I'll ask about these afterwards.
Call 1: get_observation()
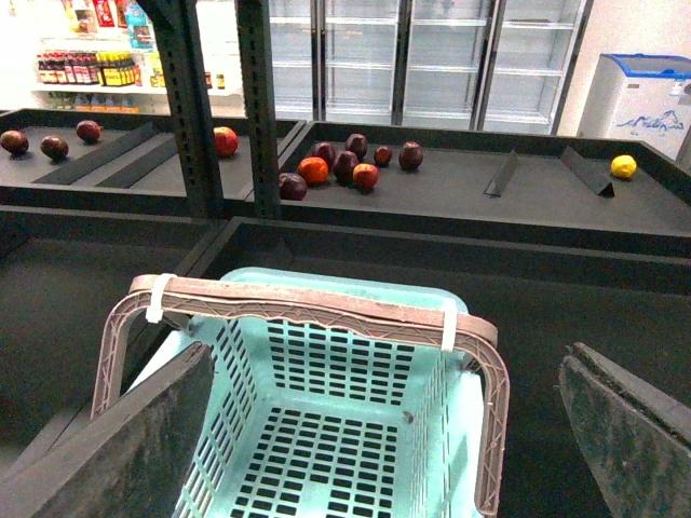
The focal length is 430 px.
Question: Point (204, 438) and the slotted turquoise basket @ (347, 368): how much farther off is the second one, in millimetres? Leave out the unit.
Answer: 118

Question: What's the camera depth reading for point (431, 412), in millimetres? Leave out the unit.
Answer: 468

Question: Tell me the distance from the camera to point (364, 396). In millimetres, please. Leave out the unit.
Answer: 572

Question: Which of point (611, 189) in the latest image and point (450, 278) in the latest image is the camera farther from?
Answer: point (611, 189) in the latest image

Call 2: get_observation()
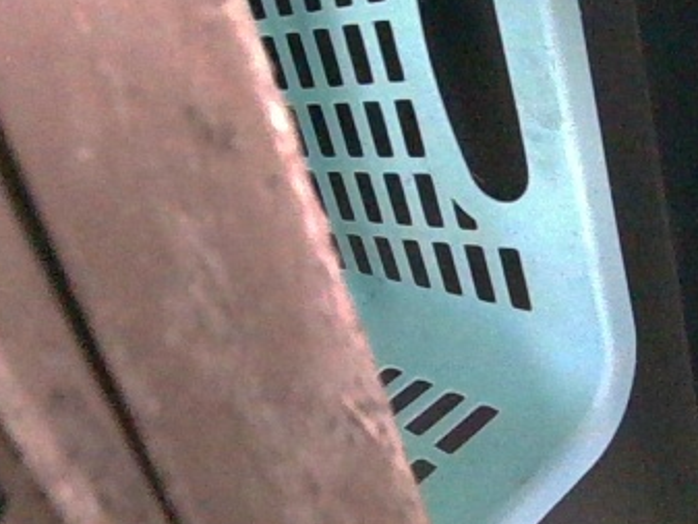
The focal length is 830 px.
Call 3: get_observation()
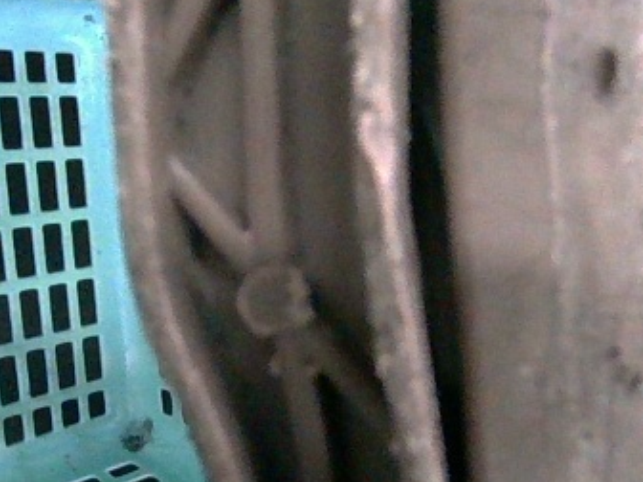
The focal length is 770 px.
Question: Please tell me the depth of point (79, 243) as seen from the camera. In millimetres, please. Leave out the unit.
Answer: 342

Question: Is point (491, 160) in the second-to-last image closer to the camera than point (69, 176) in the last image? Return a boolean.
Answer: True

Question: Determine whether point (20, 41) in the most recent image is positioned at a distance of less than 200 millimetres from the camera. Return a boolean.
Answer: False

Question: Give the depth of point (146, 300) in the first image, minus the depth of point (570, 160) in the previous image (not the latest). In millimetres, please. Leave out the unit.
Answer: 75

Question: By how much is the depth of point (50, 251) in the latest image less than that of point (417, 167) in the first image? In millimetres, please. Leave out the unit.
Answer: 1090

